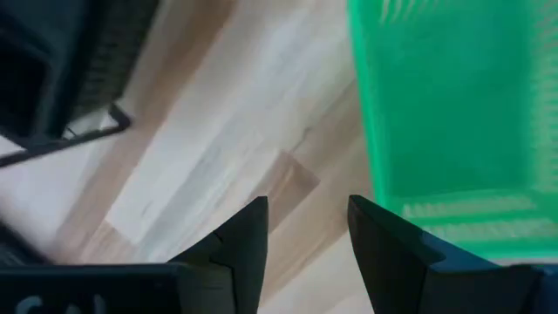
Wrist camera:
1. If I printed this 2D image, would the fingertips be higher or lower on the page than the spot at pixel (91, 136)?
lower
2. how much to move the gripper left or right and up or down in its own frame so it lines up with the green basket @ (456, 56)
right: 0.101 meters, up: 0.057 meters
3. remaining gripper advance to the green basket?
0.095 meters
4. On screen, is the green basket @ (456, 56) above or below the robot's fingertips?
above
